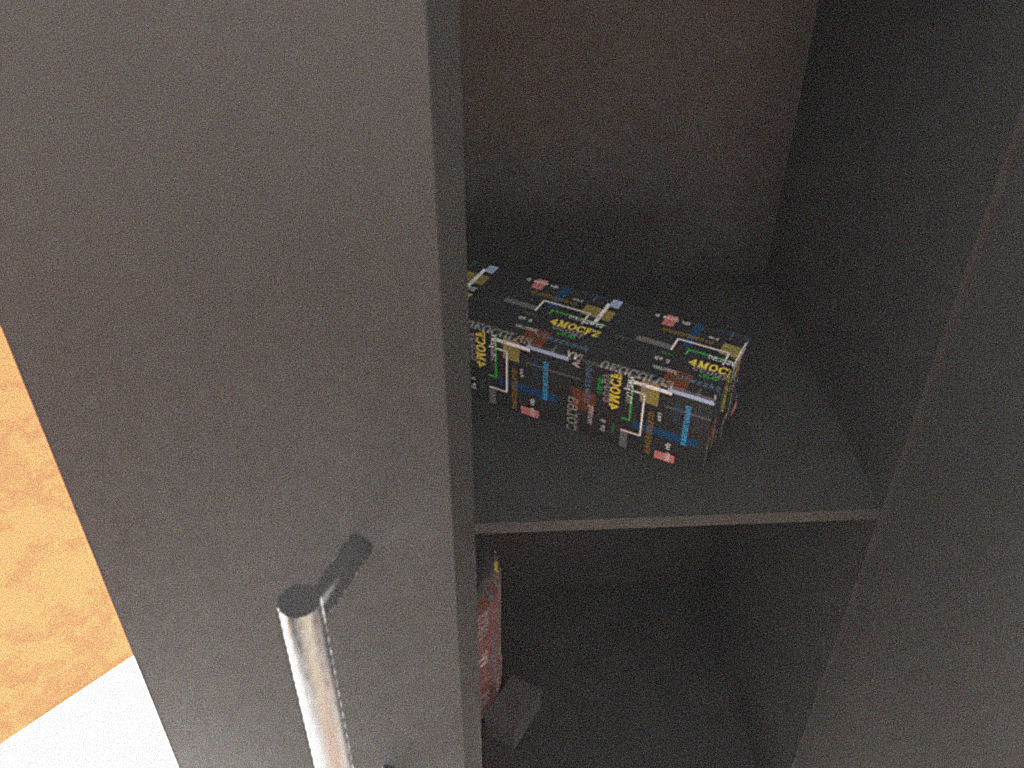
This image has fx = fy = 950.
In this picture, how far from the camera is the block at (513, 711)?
The camera is separated from the block at (513, 711) by 539 mm.

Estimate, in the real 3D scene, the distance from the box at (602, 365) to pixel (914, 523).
The direct distance between the box at (602, 365) and pixel (914, 523) works out to 126 mm.

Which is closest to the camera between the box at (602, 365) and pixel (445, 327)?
For the box at (602, 365) versus pixel (445, 327), closer to the camera is pixel (445, 327).

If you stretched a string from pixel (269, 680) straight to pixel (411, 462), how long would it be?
The distance from pixel (269, 680) to pixel (411, 462) is 143 mm.

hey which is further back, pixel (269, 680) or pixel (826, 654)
Of pixel (269, 680) and pixel (826, 654), the one with the larger depth is pixel (826, 654).

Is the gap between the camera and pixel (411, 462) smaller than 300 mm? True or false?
true

